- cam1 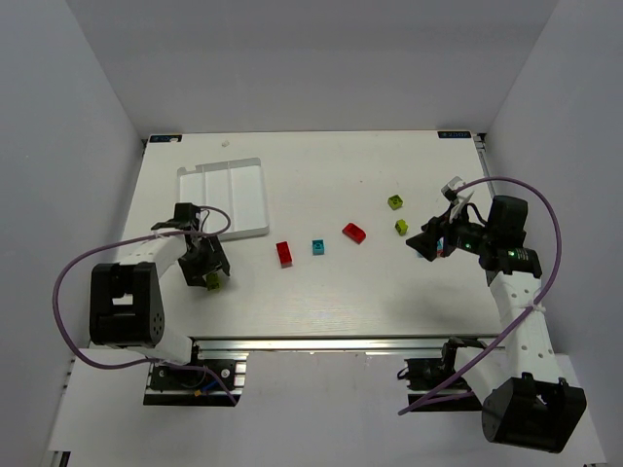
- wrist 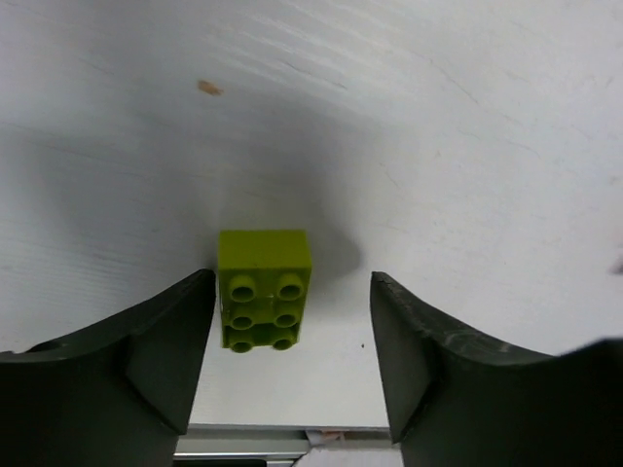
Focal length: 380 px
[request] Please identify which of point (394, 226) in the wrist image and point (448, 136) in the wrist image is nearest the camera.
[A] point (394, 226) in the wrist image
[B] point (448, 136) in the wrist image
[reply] B
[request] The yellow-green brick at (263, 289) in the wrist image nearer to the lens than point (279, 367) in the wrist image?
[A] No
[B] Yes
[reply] B
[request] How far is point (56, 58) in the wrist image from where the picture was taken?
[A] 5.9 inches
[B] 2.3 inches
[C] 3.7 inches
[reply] C
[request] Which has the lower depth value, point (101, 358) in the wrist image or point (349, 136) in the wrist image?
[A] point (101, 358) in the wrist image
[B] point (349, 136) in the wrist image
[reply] A
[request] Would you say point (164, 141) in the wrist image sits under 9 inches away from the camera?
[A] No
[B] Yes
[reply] B
